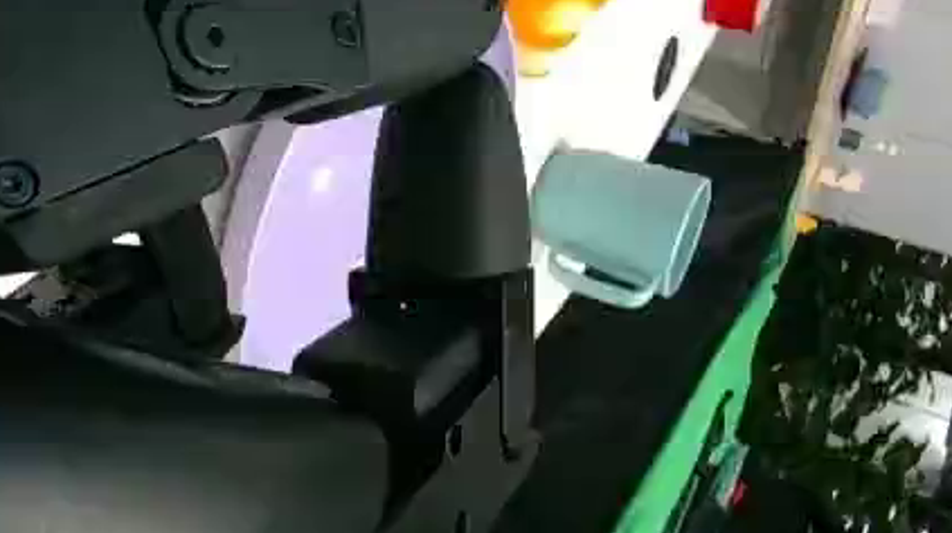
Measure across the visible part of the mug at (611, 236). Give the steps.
Real size ≈ 8.9 cm
Opposite edges: (596, 300), (630, 160)
Size in the image = √((630 − 596)² + (300 − 160)²) = 144 px
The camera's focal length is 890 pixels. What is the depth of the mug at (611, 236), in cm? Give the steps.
Depth = focal length × real size / size in the image = 890 × 8.9 / 144 = 55.0 cm
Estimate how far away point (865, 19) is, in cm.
205.7
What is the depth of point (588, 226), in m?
0.537
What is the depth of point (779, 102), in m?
2.216
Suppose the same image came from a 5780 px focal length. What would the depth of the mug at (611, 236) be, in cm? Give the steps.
Depth = focal length × real size / size in the image = 5780 × 8.9 / 144 = 357.2 cm
